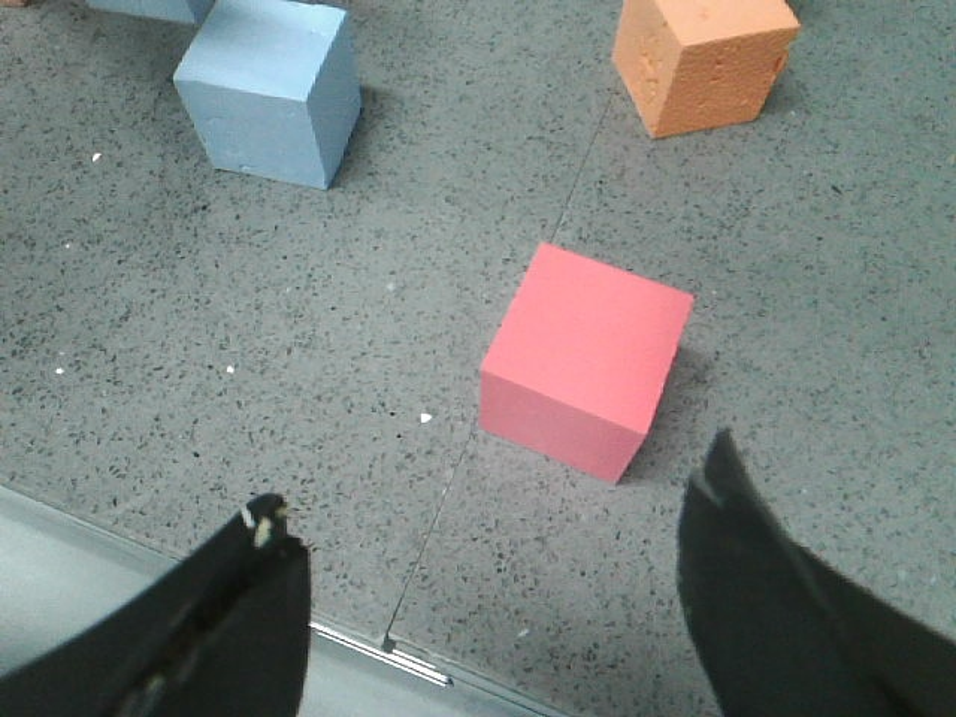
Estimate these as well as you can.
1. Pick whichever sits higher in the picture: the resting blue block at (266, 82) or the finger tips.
the resting blue block at (266, 82)
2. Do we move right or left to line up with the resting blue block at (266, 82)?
left
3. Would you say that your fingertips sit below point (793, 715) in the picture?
no
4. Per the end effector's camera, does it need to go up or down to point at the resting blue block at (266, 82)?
up
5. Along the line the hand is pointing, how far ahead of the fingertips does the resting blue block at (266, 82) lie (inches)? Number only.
9.6
